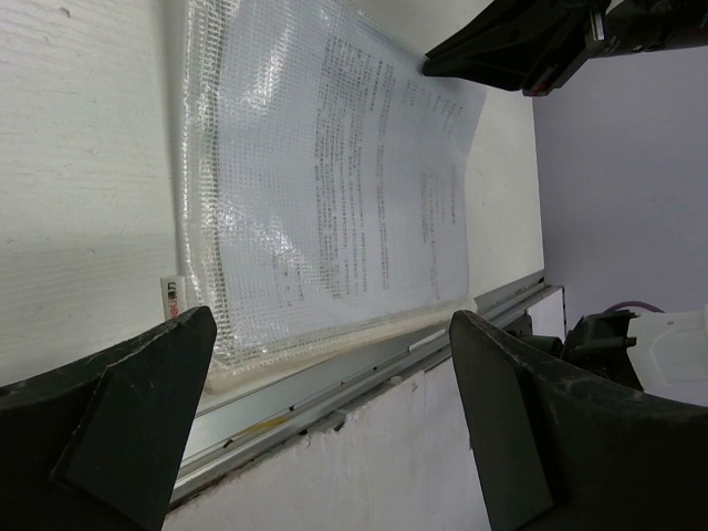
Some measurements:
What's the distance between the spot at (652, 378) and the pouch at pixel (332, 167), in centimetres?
The distance of the spot at (652, 378) from the pouch at pixel (332, 167) is about 36.9 centimetres.
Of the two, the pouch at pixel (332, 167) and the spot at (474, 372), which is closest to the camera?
Looking at the pouch at pixel (332, 167) and the spot at (474, 372), the camera sits closer to the spot at (474, 372).
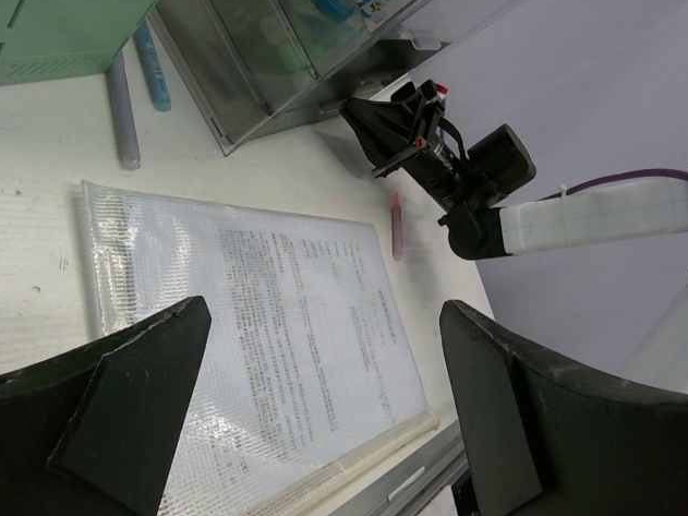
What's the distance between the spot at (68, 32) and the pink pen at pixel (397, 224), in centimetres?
The distance of the spot at (68, 32) from the pink pen at pixel (397, 224) is about 40.2 centimetres.
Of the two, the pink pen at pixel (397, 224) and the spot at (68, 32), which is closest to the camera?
Looking at the pink pen at pixel (397, 224) and the spot at (68, 32), the camera sits closer to the spot at (68, 32).
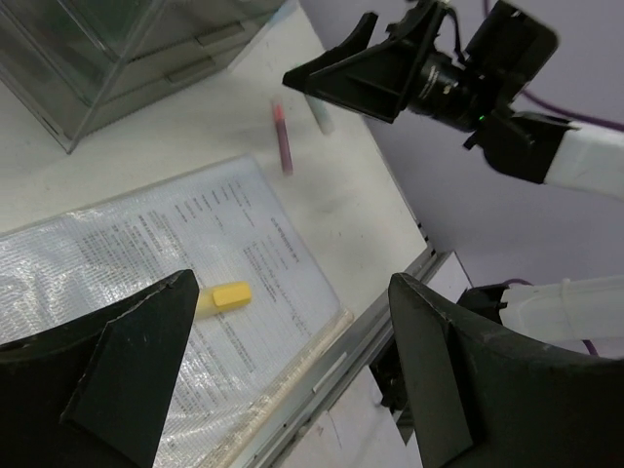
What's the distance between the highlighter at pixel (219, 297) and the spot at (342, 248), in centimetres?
The distance of the highlighter at pixel (219, 297) from the spot at (342, 248) is about 22.7 centimetres.
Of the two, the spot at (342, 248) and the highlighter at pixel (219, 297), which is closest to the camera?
Looking at the spot at (342, 248) and the highlighter at pixel (219, 297), the camera sits closer to the highlighter at pixel (219, 297).
